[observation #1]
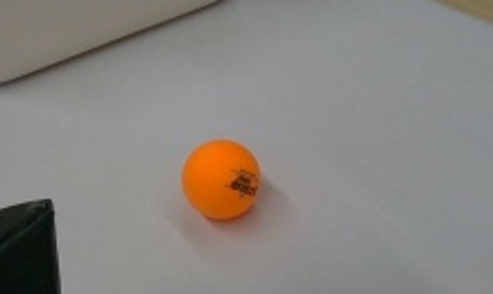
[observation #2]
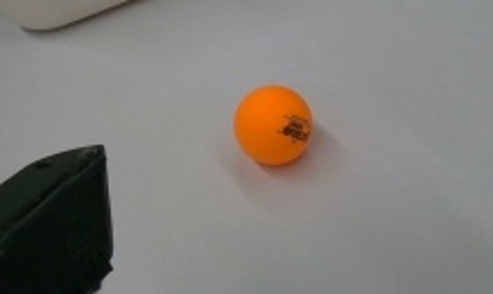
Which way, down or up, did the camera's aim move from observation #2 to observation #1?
up
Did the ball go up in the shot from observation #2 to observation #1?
no
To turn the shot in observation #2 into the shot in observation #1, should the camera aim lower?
no
